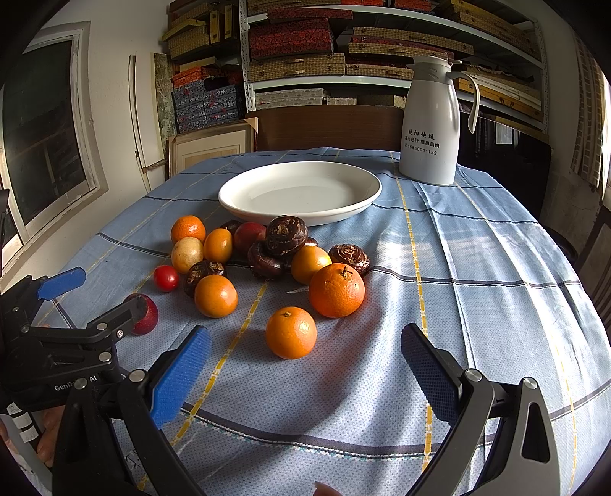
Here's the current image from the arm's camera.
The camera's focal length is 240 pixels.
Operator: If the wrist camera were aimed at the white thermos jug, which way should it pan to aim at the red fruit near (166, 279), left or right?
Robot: left
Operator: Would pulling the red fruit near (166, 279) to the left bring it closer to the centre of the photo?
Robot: no
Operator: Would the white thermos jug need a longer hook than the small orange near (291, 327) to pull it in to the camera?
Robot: yes
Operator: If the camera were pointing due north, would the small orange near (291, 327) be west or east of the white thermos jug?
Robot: west
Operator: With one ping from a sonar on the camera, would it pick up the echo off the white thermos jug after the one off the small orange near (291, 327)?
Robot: yes
